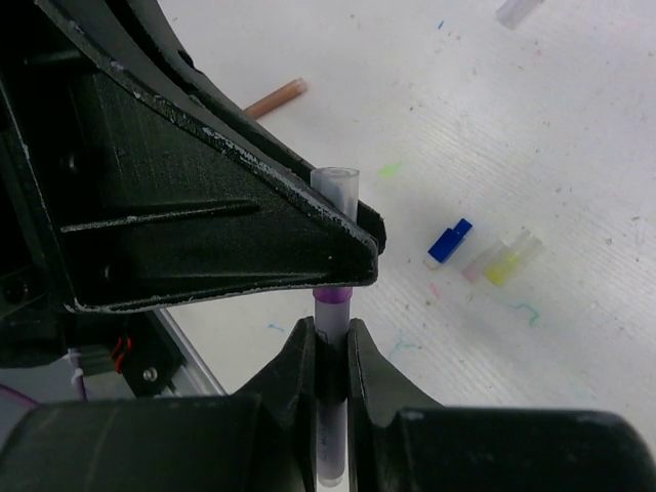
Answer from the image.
estimated depth of the point at (589,326): 9.4 inches.
estimated depth of the point at (284,391): 3.2 inches.
estimated depth of the point at (467,104): 11.1 inches.
estimated depth of the point at (327,237): 4.1 inches.
estimated depth of the point at (475,296): 10.7 inches.
estimated depth of the point at (318,126): 13.3 inches.
the point at (415,56) camera depth: 11.9 inches.
